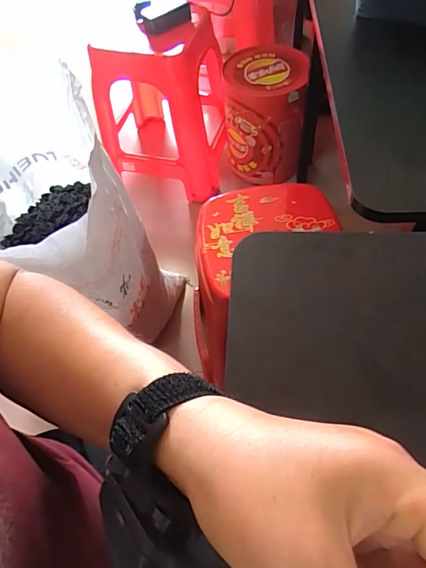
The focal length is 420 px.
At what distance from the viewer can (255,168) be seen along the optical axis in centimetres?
128.2

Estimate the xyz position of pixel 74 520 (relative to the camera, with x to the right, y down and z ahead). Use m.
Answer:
(-0.081, 0.138, 0.256)

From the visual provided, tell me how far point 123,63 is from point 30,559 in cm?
105.3

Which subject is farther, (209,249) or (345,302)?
(209,249)

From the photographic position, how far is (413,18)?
539mm

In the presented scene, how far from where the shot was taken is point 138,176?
1283 millimetres

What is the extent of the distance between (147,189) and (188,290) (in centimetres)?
36.4

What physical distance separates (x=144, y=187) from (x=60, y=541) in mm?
1161

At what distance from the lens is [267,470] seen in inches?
6.37

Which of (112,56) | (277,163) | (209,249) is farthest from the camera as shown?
(277,163)

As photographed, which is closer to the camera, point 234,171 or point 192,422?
point 192,422

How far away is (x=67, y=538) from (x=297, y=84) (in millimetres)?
1111

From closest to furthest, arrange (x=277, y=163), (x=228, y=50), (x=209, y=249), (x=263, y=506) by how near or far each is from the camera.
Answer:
(x=263, y=506), (x=209, y=249), (x=277, y=163), (x=228, y=50)

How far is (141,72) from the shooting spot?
1036mm

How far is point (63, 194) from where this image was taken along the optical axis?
84.3 cm

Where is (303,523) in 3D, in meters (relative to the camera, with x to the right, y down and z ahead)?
(0.031, 0.083, 0.150)

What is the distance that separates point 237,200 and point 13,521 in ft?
2.183

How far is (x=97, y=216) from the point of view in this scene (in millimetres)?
540

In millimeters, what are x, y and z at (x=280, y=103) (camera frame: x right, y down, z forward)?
(182, -487, 1111)

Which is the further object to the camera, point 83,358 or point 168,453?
point 83,358

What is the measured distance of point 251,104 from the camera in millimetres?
1114

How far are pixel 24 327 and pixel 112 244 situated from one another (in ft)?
1.094

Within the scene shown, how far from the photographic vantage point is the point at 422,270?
34.3 centimetres
